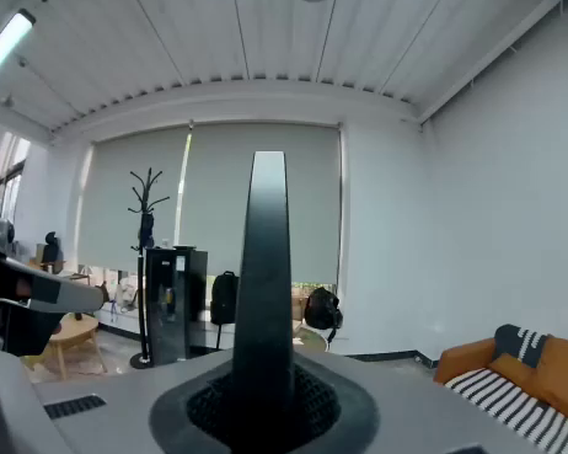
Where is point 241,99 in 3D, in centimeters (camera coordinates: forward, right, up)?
(196.7, -46.5, 150.3)

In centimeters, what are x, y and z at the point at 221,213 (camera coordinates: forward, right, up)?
(199.3, -67.9, 15.8)

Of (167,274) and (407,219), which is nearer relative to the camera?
(167,274)

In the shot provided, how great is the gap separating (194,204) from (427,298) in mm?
2827

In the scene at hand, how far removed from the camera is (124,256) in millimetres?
1863

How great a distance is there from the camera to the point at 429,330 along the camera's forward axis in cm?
158.0

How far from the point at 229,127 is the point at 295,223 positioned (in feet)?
4.700

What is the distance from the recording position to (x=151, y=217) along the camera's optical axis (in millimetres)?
1436

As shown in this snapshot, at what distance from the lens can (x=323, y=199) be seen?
206.6cm

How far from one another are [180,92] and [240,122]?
0.850m

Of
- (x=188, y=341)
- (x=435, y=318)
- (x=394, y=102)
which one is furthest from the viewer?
(x=394, y=102)

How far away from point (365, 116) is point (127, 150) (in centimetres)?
311.6

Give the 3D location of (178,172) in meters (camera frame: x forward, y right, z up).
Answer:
(2.039, -1.246, 0.681)

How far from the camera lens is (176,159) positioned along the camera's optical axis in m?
2.062

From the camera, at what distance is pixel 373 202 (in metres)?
1.852

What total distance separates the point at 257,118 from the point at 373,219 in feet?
5.751

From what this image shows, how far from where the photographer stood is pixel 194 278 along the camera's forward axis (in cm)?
138.0

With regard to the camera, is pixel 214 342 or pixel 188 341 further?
pixel 214 342

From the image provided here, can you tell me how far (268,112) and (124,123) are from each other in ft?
6.674

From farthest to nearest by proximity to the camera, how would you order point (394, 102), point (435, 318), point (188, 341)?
point (394, 102), point (435, 318), point (188, 341)

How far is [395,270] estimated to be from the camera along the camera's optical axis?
176.1 centimetres

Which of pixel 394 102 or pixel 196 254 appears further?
pixel 394 102

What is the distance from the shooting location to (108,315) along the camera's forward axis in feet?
5.125
